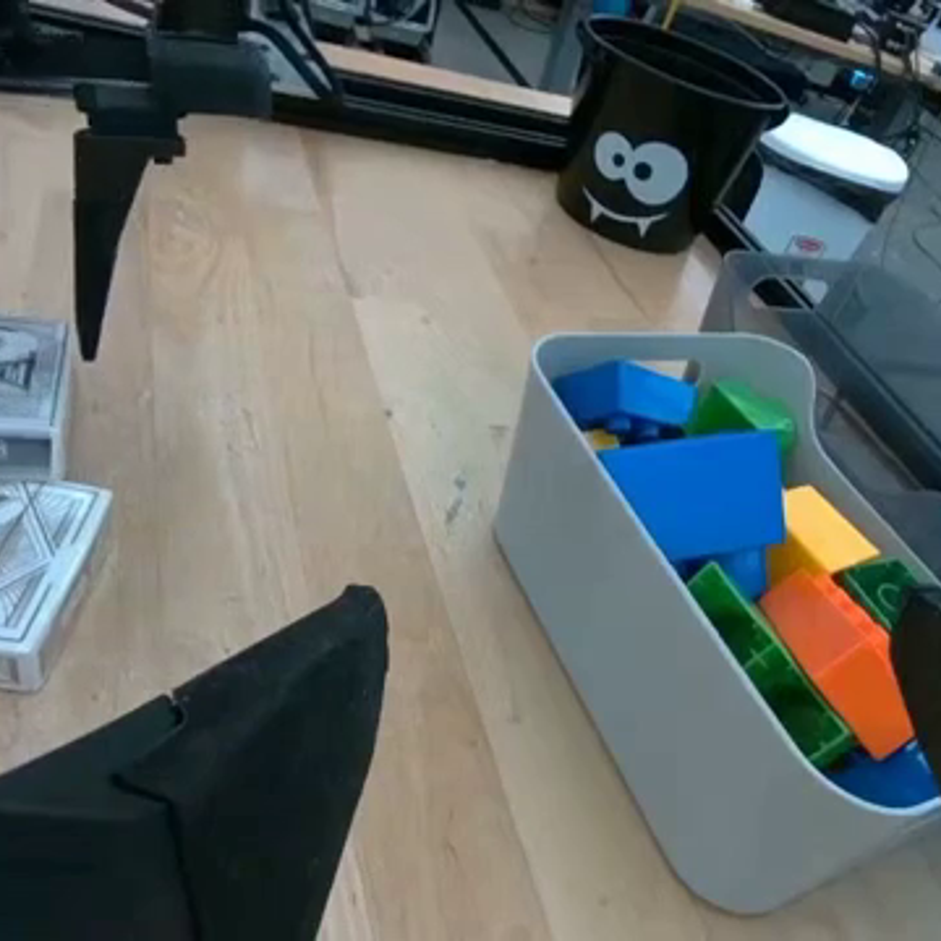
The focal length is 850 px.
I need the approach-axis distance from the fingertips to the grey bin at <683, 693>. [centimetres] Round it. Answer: 11 cm
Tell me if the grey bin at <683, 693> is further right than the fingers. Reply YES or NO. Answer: YES
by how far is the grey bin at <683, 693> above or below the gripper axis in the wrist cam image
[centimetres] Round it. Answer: down 9 cm
